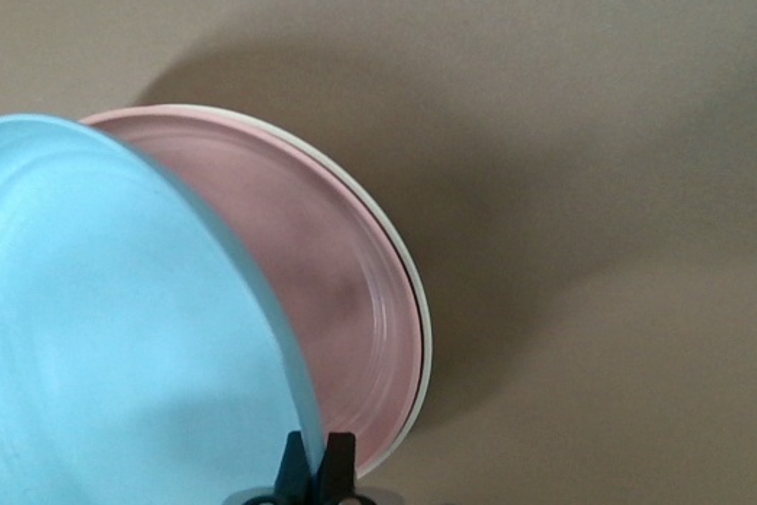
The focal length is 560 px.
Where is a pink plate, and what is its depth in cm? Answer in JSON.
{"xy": [327, 268], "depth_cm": 23.3}
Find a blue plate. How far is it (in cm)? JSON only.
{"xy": [80, 353], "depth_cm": 20.7}
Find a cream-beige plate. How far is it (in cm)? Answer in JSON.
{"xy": [427, 342], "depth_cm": 22.2}
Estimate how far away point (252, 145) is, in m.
0.22
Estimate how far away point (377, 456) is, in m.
0.24
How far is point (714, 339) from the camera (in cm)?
22.5
